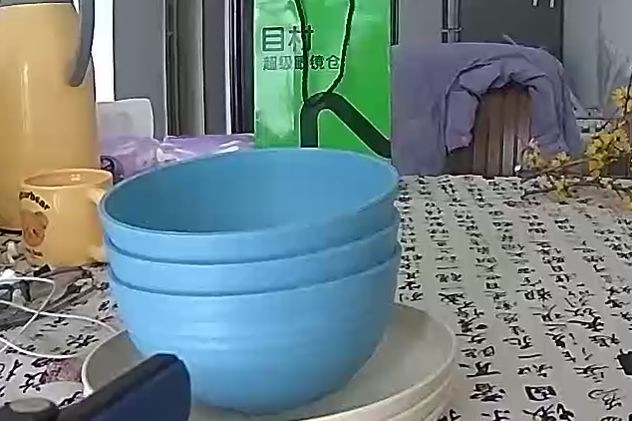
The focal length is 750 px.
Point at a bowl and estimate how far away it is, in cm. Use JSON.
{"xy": [257, 351], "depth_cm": 29.8}
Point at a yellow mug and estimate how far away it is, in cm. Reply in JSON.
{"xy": [64, 234], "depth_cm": 60.5}
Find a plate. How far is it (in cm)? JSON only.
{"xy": [396, 365], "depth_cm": 40.9}
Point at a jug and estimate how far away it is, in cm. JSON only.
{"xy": [36, 77], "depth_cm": 69.7}
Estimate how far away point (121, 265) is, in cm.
30.3
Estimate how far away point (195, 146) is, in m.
0.93
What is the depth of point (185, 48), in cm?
422.0
